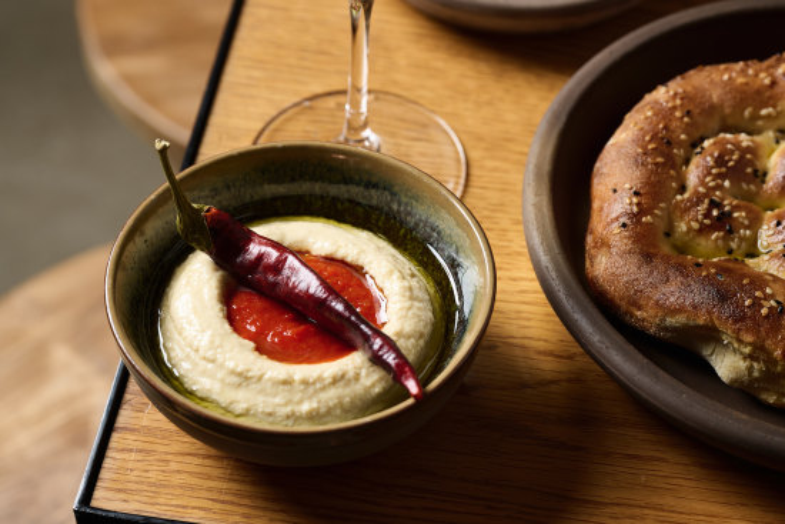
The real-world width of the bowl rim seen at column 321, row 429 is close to 119 millimeters.
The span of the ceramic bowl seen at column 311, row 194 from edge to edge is 130 millimeters.
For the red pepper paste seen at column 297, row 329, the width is 48 millimeters.
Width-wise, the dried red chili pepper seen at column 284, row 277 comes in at 15 millimeters.
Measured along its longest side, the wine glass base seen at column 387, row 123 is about 78 millimeters.
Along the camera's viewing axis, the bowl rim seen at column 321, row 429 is 400 millimeters out.
